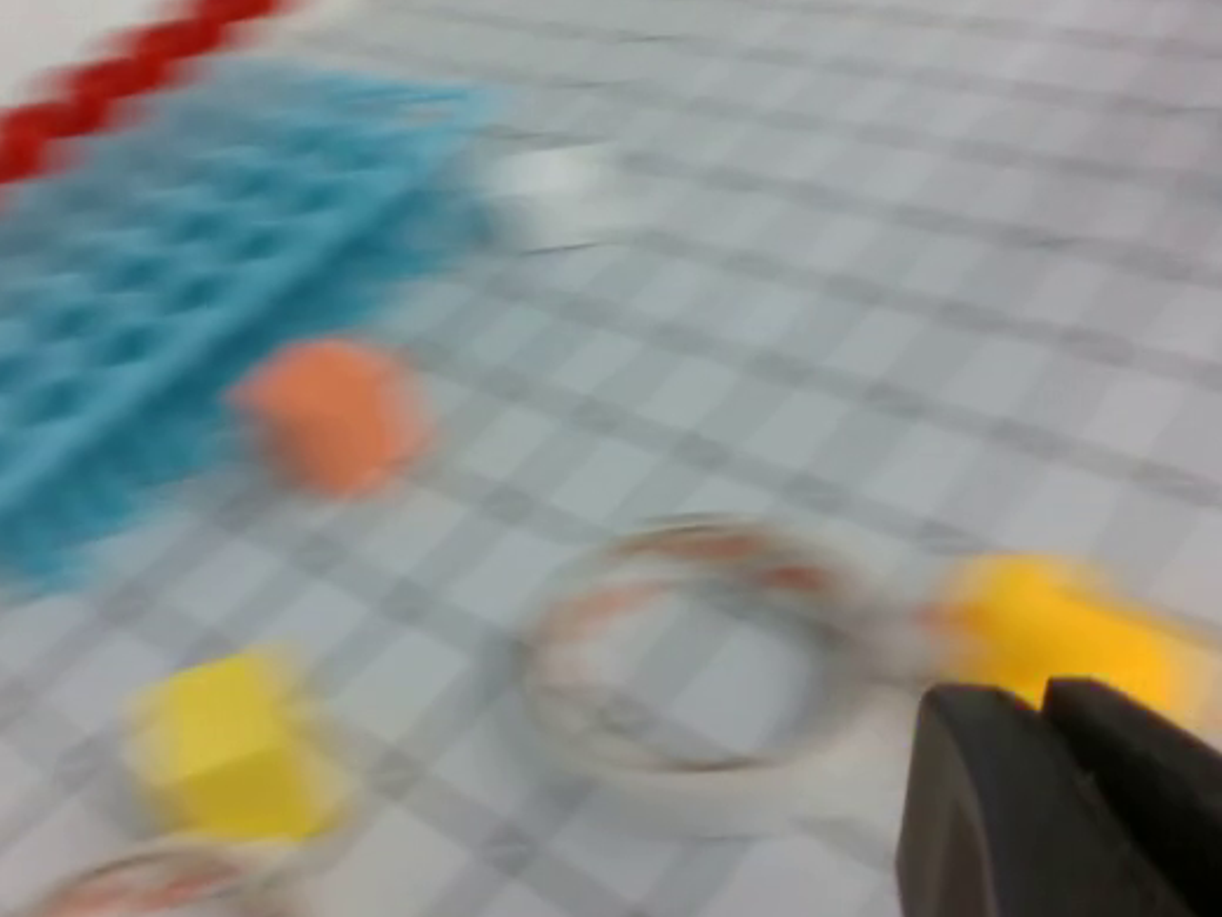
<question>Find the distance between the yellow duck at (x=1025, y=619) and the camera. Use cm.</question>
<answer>33.1 cm</answer>
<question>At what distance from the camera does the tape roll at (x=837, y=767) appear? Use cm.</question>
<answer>33.3 cm</answer>
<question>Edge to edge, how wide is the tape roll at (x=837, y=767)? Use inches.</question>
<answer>3.6 in</answer>
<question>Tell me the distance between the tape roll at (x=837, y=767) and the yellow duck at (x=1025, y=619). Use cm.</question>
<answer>5.5 cm</answer>
